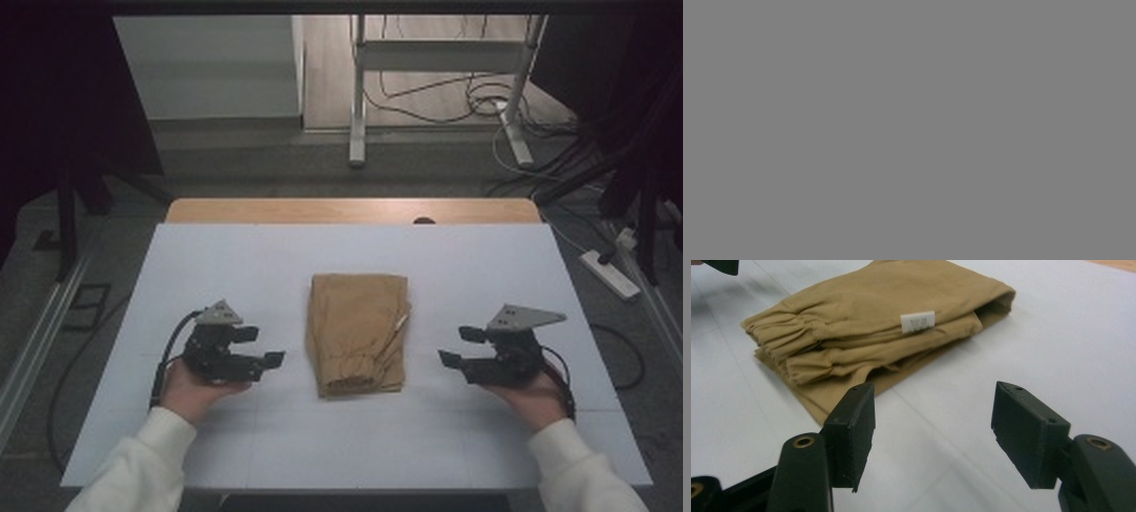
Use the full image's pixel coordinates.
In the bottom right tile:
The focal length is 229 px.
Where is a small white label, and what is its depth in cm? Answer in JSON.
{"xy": [919, 322], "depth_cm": 18.7}
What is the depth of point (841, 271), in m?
0.339
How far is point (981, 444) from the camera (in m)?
0.153
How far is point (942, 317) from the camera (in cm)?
19.6
